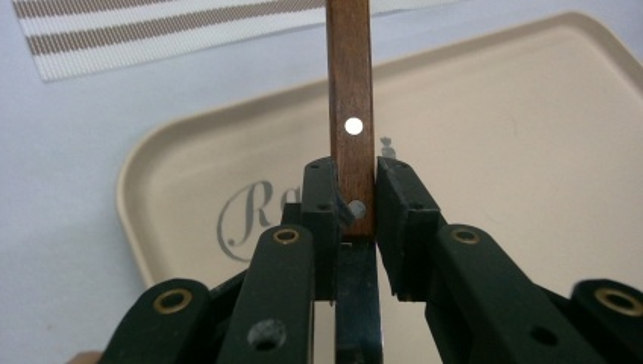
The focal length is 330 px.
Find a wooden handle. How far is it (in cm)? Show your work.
Position in the image: (349, 114)
Edge pixels: (329, 120), (372, 118)
Apparent span = sqrt((372 - 329)^2 + (120 - 118)^2) = 43 px
Real span: about 1.3 cm
Depth = focal length * real span / apparent span = 330 * 1.3 / 43 = 10.0 cm
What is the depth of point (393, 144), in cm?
18.0
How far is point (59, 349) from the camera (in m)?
0.111
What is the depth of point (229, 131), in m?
0.155
